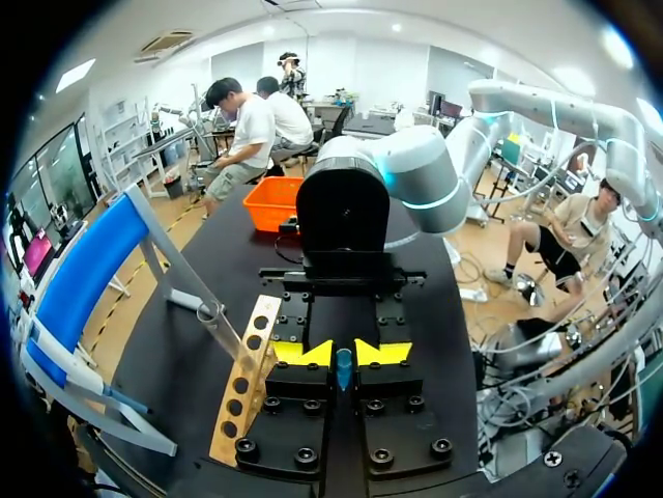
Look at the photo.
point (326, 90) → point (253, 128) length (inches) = 148.1
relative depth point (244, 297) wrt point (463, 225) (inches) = -63.0
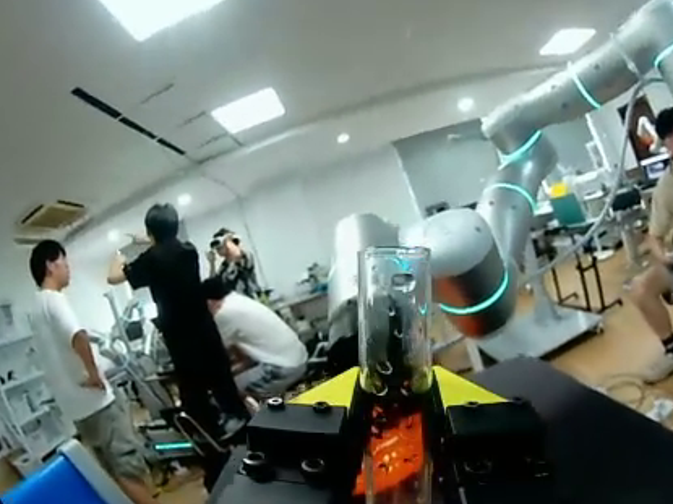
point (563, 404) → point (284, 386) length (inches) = 73.3
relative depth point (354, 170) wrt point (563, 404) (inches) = 189.2
